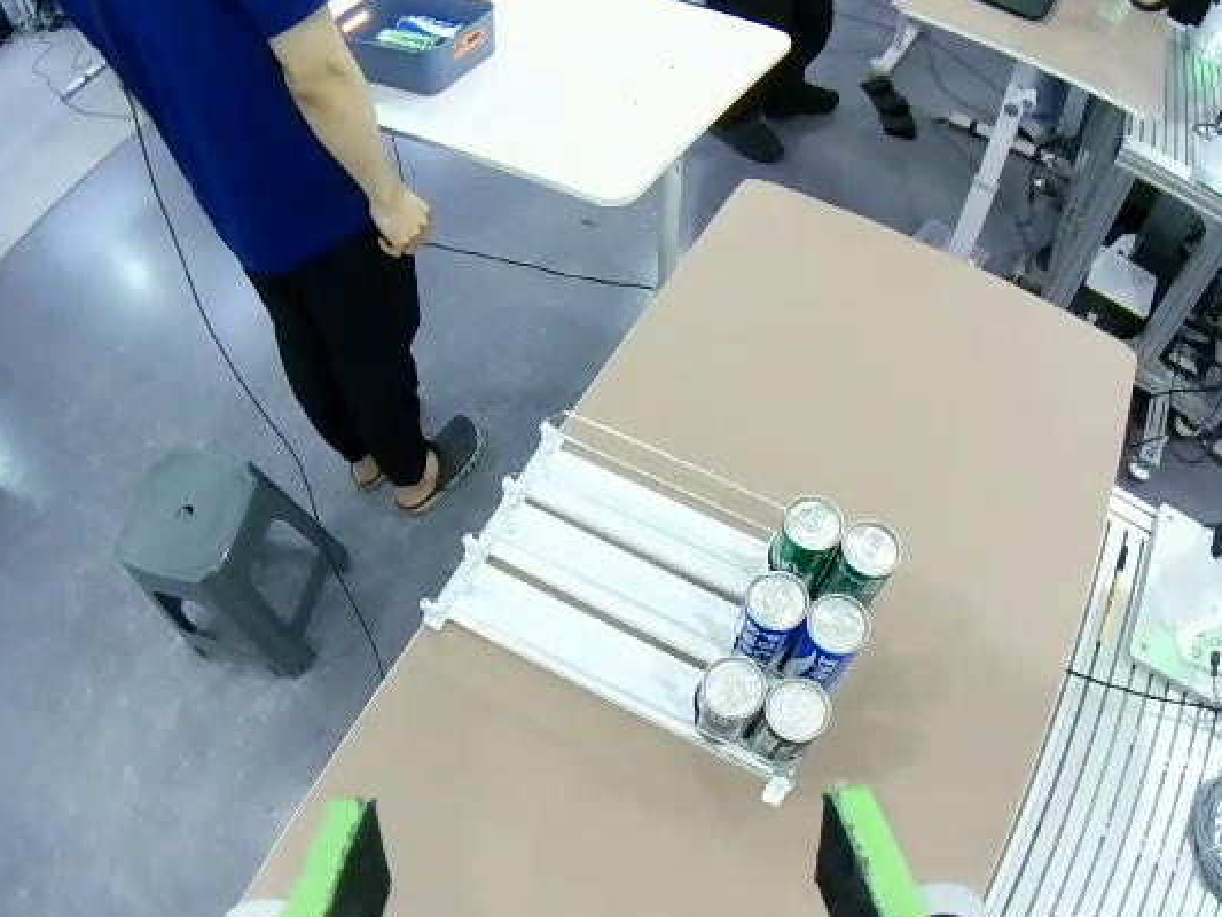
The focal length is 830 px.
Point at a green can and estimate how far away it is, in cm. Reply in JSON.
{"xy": [808, 544], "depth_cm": 66.5}
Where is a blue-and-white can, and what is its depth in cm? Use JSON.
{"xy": [837, 626], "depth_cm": 63.2}
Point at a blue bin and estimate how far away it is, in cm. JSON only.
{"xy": [425, 74], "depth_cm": 115.3}
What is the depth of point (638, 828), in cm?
70.5
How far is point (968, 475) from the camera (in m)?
0.85
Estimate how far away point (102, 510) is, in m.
1.88
